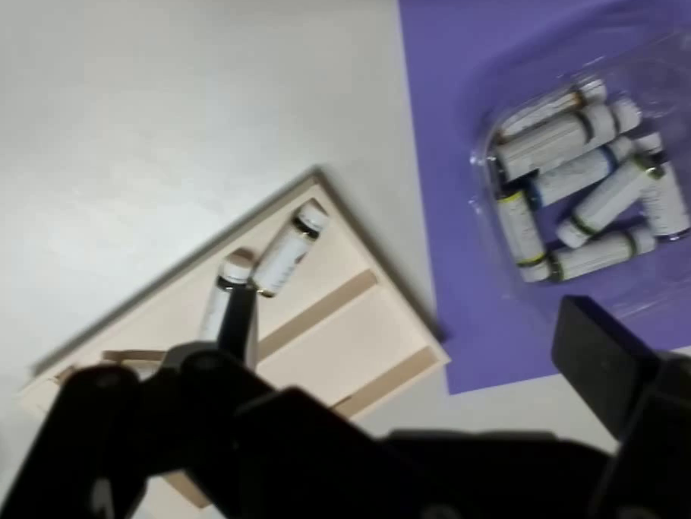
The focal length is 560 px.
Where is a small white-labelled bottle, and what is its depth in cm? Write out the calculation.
Location: (581, 130)
Endpoints: (497, 170), (635, 104)
Apparent span = √((635 - 497)² + (170 - 104)²) = 153 px
Real span ≈ 10.7 cm
Distance = focal length × real span / apparent span = 560 × 10.7 / 153 = 39.2 cm
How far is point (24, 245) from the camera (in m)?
0.413
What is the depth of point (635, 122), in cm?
39.1
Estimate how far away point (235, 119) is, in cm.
39.3
